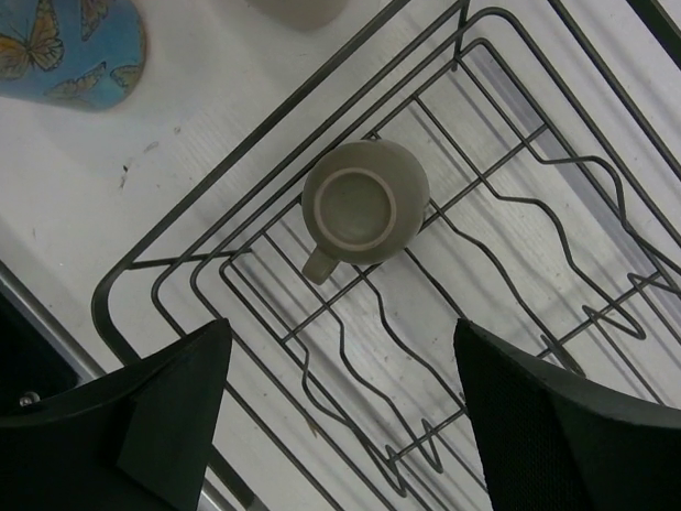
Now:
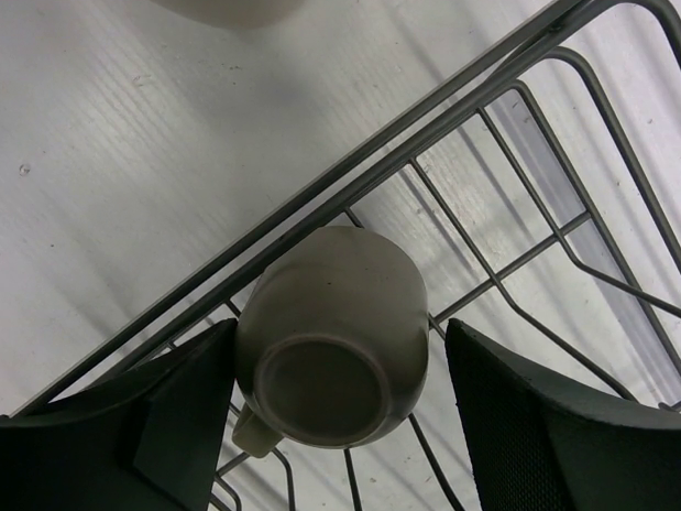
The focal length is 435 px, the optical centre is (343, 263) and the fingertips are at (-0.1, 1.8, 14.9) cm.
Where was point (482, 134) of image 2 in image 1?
[468, 83]
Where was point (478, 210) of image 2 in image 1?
[472, 137]
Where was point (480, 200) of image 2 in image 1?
[473, 130]
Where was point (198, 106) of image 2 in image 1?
[280, 80]
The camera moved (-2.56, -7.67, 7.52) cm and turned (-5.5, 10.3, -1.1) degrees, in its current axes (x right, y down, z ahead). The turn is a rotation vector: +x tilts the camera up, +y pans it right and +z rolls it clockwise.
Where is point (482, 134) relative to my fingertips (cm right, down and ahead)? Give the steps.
Match in image 1: (468, 83)
Lens distortion: small
Without the rotation = (468, 83) rotated by (5.5, -10.3, 1.1) degrees = (394, 41)
Parallax in y = 41 - 134 = -93 px
Pixels from centre = 41 - 263 = -222 px
Depth = (focal length · move down - pixels from centre · move ahead) / parallax = (435 · (-7.67) - (-222) · 7.52) / (-93) = (-3336.45 - (-1669.44)) / (-93) = -1667.01 / (-93) = 17.9 cm
Right of the camera = (x - centre x) · depth / focal length = (482 - 343) · 17.9 / 435 = 5.7 cm
Down from the camera = (y - centre y) · depth / focal length = (134 - 263) · 17.9 / 435 = -5.3 cm
Offset = (right, down, depth) - fingertips = (5.7, -5.3, 17.9) - (-0.1, 1.8, 14.9) = (5.8, -7.1, 3.0) cm
If I closed now, would that point be between the fingertips? no
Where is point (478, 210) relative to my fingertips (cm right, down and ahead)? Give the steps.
Match in image 1: (472, 137)
Lens distortion: small
Without the rotation = (472, 137) rotated by (5.5, -10.3, 1.1) degrees = (396, 98)
Parallax in y = 98 - 210 = -112 px
Pixels from centre = 98 - 263 = -165 px
Depth = (focal length · move down - pixels from centre · move ahead) / parallax = (435 · (-7.67) - (-165) · 7.52) / (-112) = (-3336.45 - (-1240.8)) / (-112) = -2095.65 / (-112) = 18.7 cm
Right of the camera = (x - centre x) · depth / focal length = (478 - 343) · 18.7 / 435 = 5.8 cm
Down from the camera = (y - centre y) · depth / focal length = (210 - 263) · 18.7 / 435 = -2.3 cm
Offset = (right, down, depth) - fingertips = (5.8, -2.3, 18.7) - (-0.1, 1.8, 14.9) = (5.9, -4.1, 3.8) cm
If I closed now, would that point be between the fingertips? no
